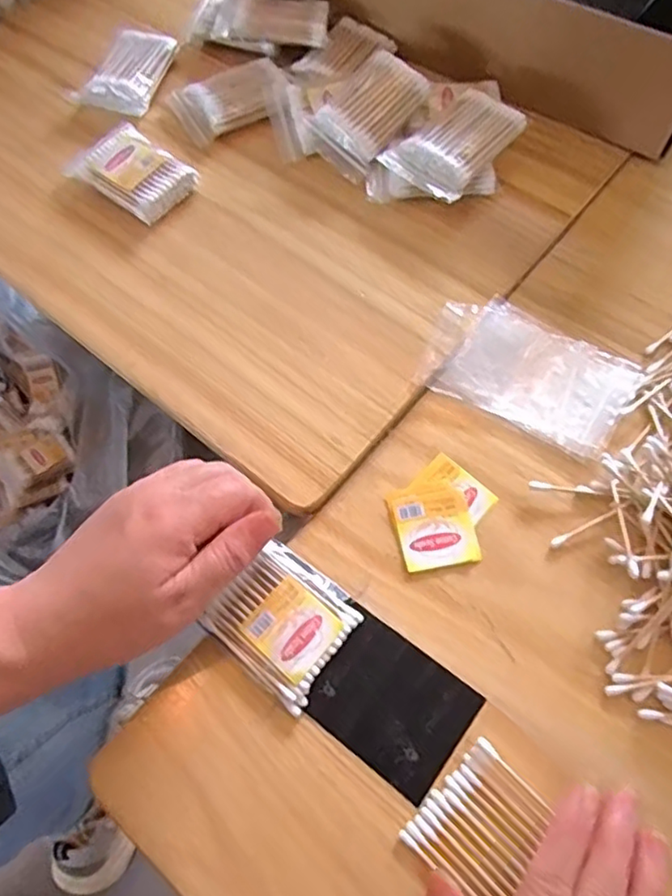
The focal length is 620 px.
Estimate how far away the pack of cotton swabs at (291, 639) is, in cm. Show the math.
Endpoints: (237, 576), (328, 662)
Actual span ~ 6.7 cm
Span in pixels = sqrt((328 - 237)**2 + (662 - 576)**2) = 125 px
Distance from the camera = focal length * actual span / span in pixels = 620 * 6.7 / 125 = 33.2 cm
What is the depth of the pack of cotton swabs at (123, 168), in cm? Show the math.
Endpoints: (92, 145), (177, 206)
Actual span ~ 7.7 cm
Span in pixels = sqrt((177 - 92)**2 + (206 - 145)**2) = 105 px
Distance from the camera = focal length * actual span / span in pixels = 620 * 7.7 / 105 = 45.5 cm
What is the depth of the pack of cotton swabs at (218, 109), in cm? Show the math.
Endpoints: (179, 123), (282, 73)
Actual span ~ 8.9 cm
Span in pixels = sqrt((282 - 179)**2 + (123 - 73)**2) = 114 px
Distance from the camera = focal length * actual span / span in pixels = 620 * 8.9 / 114 = 48.4 cm
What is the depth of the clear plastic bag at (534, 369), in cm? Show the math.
Endpoints: (435, 330), (620, 416)
Actual span ~ 12.8 cm
Span in pixels = sqrt((620 - 435)**2 + (416 - 330)**2) = 204 px
Distance from the camera = focal length * actual span / span in pixels = 620 * 12.8 / 204 = 38.9 cm
